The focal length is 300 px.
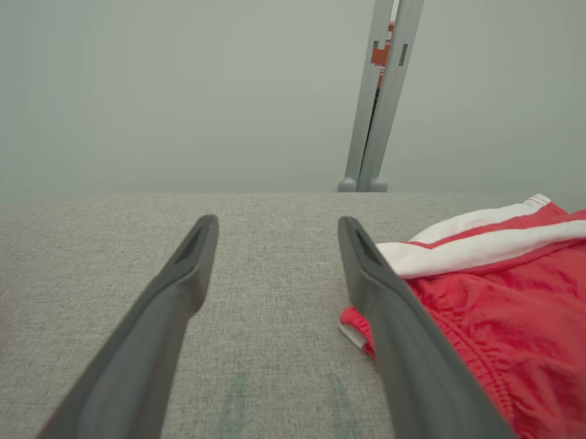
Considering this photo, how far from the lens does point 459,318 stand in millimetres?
149

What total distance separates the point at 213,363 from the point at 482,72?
64.5 cm

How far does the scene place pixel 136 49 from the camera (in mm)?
458

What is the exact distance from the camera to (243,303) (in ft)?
0.625

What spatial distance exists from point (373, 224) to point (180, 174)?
448mm

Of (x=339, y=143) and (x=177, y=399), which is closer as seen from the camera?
(x=177, y=399)

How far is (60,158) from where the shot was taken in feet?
1.788

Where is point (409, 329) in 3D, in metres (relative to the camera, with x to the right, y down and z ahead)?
(0.026, 0.025, 0.070)

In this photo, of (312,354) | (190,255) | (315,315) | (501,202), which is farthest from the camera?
(501,202)

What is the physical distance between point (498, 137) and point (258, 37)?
513 millimetres

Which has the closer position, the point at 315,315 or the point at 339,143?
the point at 315,315

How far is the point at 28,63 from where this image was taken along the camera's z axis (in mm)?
447

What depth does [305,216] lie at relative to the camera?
286mm

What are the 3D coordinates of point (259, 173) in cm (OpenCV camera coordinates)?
(-7.1, -9.6, 61.2)

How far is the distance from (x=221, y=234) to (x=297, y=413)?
14.7cm

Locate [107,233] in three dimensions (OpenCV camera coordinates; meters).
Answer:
(-0.160, 0.013, 0.243)

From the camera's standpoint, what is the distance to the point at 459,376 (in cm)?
6.0

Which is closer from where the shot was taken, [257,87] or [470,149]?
[257,87]

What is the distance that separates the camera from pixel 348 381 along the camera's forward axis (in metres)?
0.156

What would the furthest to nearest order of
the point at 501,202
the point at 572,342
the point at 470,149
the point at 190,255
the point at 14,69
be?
the point at 470,149 > the point at 14,69 > the point at 501,202 > the point at 572,342 > the point at 190,255

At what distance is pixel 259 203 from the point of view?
301mm

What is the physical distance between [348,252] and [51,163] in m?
0.688

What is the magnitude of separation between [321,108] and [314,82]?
4.9 centimetres
